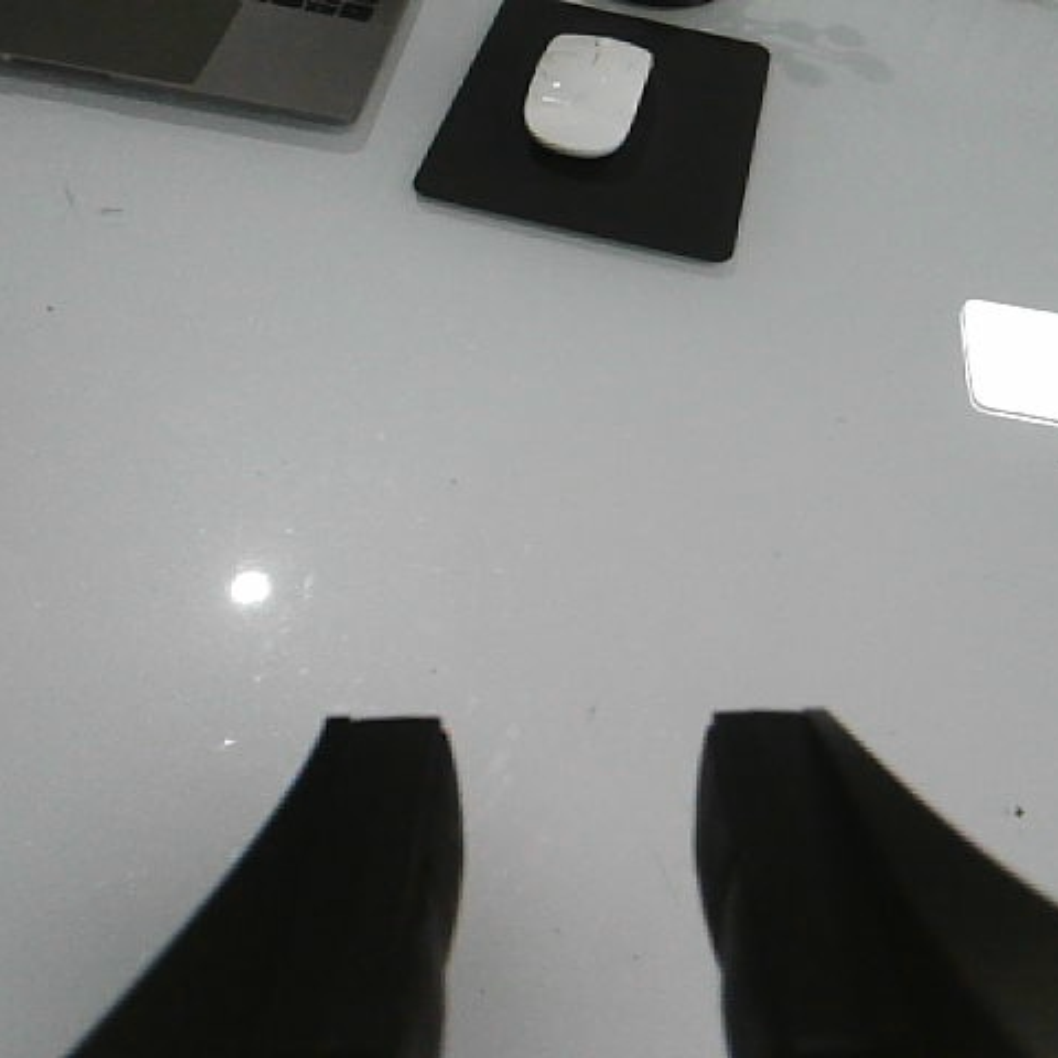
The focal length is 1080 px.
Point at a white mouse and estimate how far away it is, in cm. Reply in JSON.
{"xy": [587, 87], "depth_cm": 57.5}
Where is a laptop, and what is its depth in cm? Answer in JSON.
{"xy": [292, 56], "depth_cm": 58.7}
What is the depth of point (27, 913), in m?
0.323
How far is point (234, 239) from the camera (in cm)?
51.0
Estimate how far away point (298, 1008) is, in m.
0.072
